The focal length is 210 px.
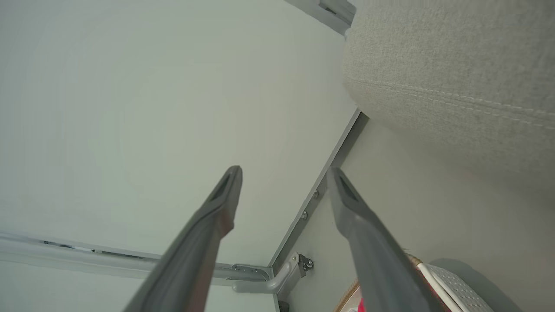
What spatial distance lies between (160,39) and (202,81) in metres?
0.14

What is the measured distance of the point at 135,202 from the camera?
2.303ft

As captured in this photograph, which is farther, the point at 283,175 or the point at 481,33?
the point at 283,175

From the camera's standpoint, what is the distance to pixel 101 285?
631mm

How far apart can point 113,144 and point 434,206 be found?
861 mm

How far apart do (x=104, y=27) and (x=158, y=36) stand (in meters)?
0.12

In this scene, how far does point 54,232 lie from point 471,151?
1.09 meters

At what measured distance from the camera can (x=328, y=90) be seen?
0.68m

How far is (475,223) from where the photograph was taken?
396mm

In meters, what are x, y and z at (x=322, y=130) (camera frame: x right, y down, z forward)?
(0.158, -0.086, 0.734)

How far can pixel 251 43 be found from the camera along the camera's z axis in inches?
22.86

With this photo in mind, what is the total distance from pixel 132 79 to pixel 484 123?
694 millimetres

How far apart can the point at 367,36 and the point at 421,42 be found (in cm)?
10.4

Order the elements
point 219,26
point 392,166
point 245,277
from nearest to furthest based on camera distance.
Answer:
point 219,26
point 392,166
point 245,277

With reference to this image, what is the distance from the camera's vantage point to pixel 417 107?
23.1 centimetres

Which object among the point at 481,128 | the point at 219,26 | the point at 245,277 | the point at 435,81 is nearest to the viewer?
the point at 481,128

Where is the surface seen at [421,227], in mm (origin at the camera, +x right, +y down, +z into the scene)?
(341, 170, 491)

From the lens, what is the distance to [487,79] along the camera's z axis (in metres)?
0.15

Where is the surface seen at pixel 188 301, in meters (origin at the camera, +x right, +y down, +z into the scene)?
(-0.024, 0.040, 0.056)

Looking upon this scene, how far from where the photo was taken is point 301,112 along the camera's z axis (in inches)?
27.24

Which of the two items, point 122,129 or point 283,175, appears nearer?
point 122,129

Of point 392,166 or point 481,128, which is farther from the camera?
point 392,166

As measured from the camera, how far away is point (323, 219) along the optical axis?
2.751 feet
